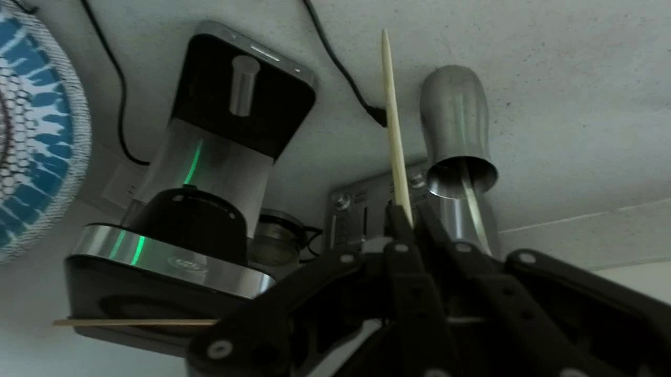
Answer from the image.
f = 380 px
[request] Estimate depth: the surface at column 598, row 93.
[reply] 50.3 centimetres.
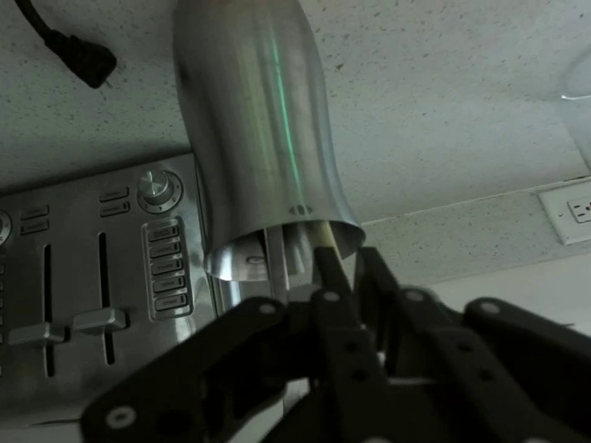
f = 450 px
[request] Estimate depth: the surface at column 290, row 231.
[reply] 22.0 centimetres.
